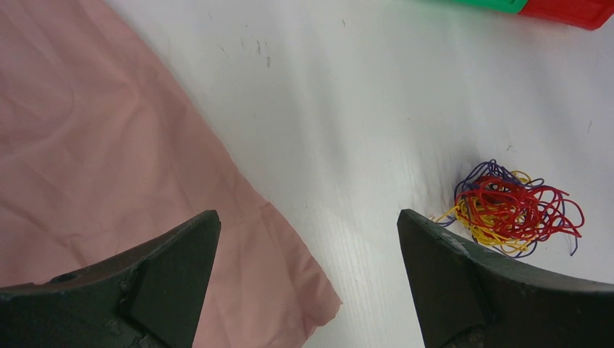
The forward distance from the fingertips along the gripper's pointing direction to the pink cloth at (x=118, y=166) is 9 centimetres.
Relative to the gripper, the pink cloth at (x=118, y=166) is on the left.
